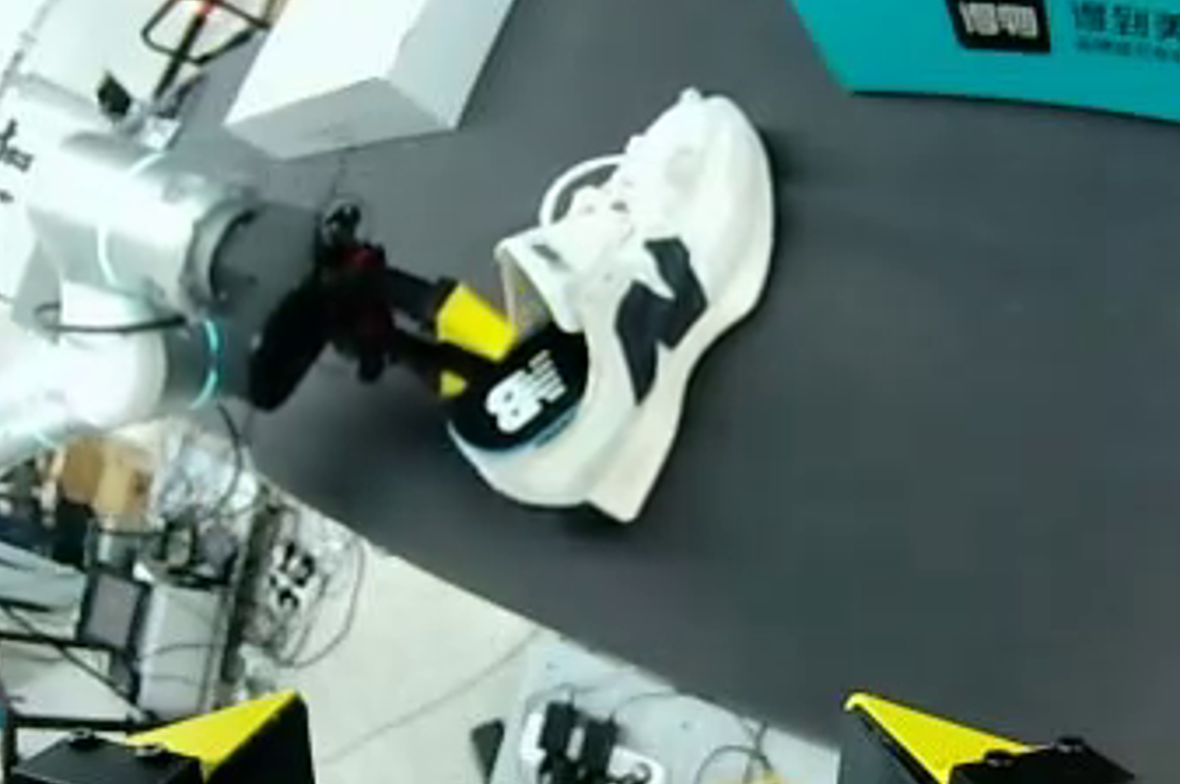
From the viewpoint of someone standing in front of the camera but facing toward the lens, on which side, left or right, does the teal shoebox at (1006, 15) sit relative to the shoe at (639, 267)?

left

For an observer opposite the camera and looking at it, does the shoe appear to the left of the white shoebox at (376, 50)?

yes

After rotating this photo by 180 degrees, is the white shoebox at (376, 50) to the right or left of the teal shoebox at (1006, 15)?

right

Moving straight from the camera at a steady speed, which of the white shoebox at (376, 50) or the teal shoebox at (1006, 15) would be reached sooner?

the teal shoebox

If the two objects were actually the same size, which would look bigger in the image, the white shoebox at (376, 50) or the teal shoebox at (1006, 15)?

the teal shoebox

